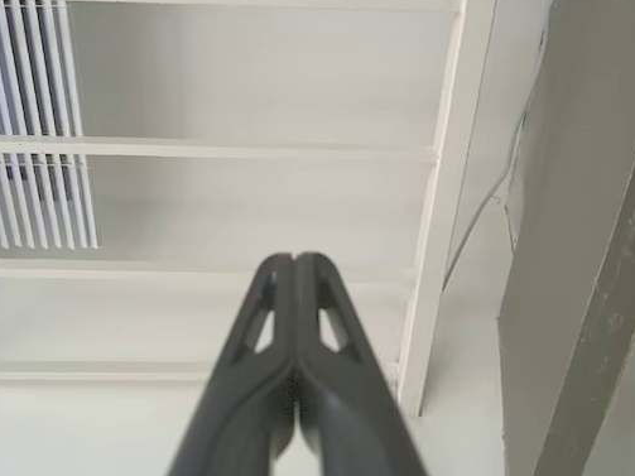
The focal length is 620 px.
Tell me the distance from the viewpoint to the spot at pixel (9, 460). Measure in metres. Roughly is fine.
About 0.95 m.
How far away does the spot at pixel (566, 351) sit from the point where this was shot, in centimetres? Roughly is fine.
About 84 cm.
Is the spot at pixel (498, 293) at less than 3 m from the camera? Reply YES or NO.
YES.
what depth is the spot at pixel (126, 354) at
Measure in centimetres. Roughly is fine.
About 101 cm.
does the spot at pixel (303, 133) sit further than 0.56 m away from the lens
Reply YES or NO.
YES.
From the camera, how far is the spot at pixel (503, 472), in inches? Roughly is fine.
About 41 in.
